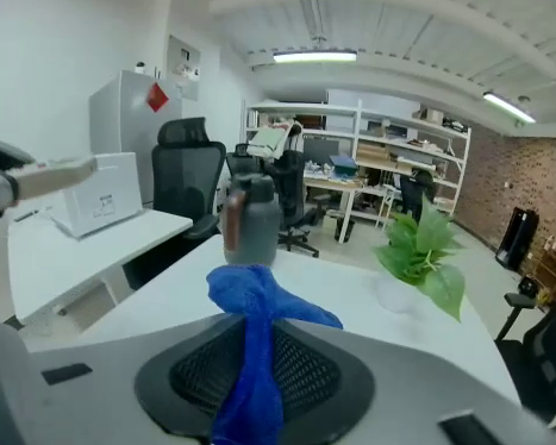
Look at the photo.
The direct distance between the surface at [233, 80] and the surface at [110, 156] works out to 9.6 ft.
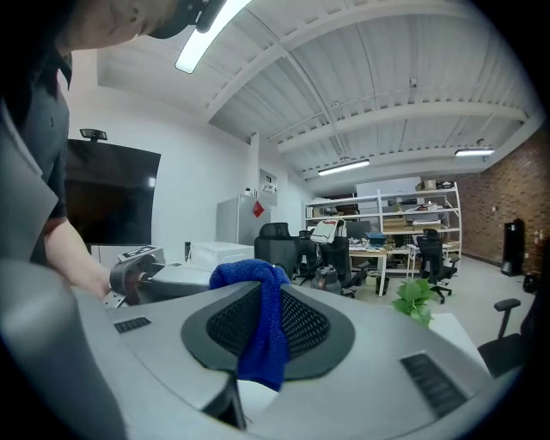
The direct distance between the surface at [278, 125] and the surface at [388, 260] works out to 12.6 ft.
